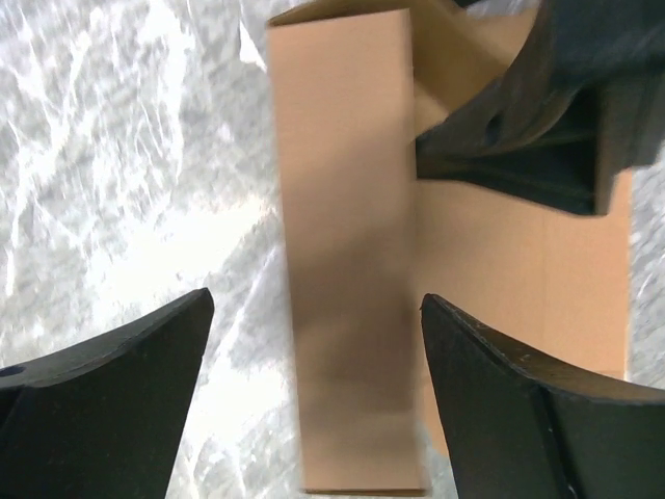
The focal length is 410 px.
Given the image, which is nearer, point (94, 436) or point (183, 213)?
point (94, 436)

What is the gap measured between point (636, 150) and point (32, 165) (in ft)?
0.901

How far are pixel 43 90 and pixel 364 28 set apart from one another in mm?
193

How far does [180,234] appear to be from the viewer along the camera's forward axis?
0.237 m

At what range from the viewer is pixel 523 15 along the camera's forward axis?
235 millimetres

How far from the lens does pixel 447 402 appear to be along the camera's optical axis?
11.6 cm

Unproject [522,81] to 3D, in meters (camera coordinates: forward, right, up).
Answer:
(0.083, 0.039, 0.035)

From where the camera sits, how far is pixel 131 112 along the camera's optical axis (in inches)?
8.99

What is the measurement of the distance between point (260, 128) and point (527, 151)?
15.3 cm

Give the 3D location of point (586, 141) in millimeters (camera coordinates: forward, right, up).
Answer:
(118, 75, 32)

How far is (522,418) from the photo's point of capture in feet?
0.231

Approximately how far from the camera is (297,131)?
0.144m

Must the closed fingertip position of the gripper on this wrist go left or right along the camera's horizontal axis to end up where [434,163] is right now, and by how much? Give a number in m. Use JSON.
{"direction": "right", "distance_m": 0.042}

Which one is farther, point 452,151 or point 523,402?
point 452,151

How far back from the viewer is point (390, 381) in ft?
0.497

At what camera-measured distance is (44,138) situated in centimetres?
22.7

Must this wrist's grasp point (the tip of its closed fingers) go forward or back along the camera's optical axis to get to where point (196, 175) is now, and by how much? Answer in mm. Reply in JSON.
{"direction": "forward", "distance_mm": 85}

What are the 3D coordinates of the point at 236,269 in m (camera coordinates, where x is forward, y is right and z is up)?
(0.241, -0.056, -0.010)

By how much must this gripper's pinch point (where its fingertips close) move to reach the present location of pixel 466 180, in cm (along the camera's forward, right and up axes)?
(0.6, 5.8, 4.5)

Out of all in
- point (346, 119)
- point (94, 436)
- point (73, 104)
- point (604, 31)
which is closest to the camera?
point (604, 31)

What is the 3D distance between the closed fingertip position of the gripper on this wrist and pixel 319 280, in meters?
0.008

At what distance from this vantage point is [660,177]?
0.826ft

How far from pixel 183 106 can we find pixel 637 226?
28.6 centimetres

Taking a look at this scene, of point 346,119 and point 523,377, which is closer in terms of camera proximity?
point 523,377

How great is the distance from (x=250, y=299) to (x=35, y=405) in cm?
18.1

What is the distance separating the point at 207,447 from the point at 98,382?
20.0 centimetres

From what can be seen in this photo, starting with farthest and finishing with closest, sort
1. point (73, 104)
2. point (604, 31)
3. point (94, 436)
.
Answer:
point (73, 104), point (94, 436), point (604, 31)
